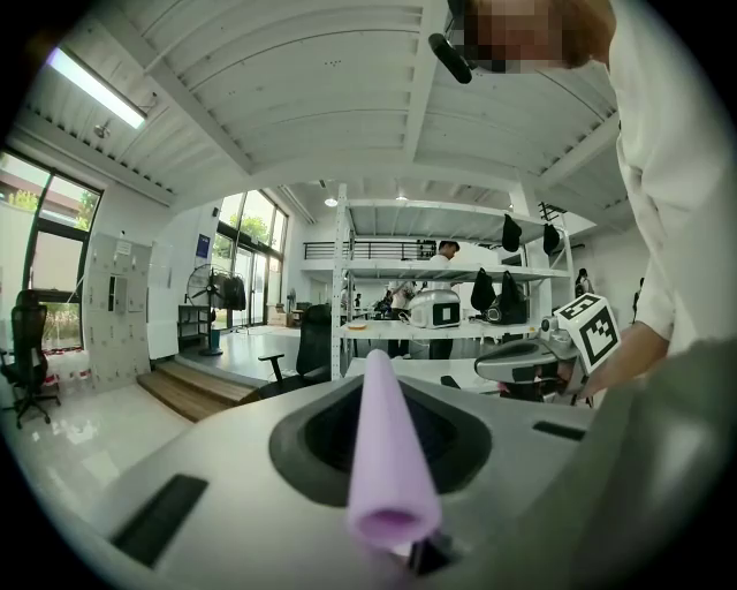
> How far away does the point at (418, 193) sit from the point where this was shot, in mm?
Approximately 5892 mm
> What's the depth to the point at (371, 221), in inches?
Approximately 53.4 in
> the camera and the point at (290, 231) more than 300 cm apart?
Yep
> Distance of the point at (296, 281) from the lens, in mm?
Approximately 6288 mm
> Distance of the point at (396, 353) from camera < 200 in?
Yep
